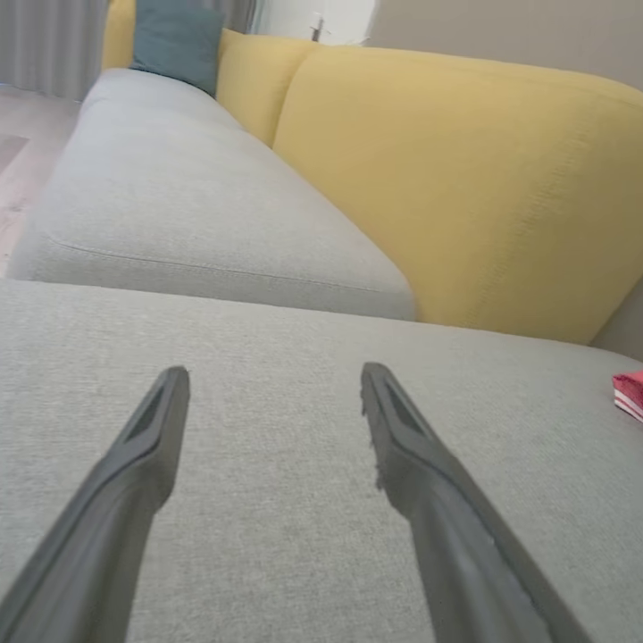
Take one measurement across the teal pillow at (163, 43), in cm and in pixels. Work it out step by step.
True size ≈ 43.0 cm
Opposite edges: (134, 40), (217, 50)
Size in the image = √((217 - 134)² + (50 - 40)²) = 84 px
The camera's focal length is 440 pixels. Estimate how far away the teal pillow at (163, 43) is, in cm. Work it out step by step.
Distance = focal length × true size / size in the image = 440 × 43.0 / 84 = 225.2 cm
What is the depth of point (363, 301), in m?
0.61
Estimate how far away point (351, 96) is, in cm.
101.2
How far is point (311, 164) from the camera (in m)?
1.18
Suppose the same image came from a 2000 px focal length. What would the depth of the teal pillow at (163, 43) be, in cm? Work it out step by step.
Distance = focal length × true size / size in the image = 2000 × 43.0 / 84 = 1023.8 cm
